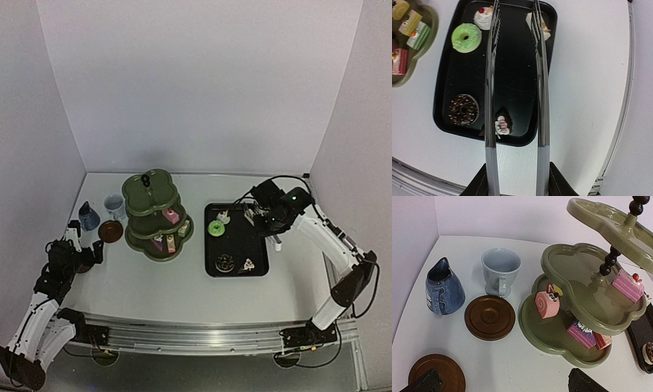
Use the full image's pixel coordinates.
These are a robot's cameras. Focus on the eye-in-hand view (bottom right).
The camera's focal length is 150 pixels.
From the gripper's perspective, how far above or below its aim is the pink slice at <627, 285>?
1.6 centimeters up
The pink roll cake at <547, 304>: left or right of the hand?
A. right B. left
A.
How long is a straight line from the fingertips to the olive-green three-tier stand at <545, 330>?
A. 6.0 centimeters B. 12.2 centimeters C. 24.5 centimeters D. 3.0 centimeters
C.
Along the gripper's pointing direction, would the pink roll cake at <547, 304> lie beyond a 16 centimeters advance?
A. No B. Yes
B.
how much do i slide the jaws over and up or down so they're lined up on the brown saucer at <452, 380>
A. 9.6 centimeters right and 14.1 centimeters down B. 9.6 centimeters left and 14.1 centimeters up C. 9.6 centimeters left and 14.1 centimeters down D. 9.6 centimeters right and 14.1 centimeters up
C.
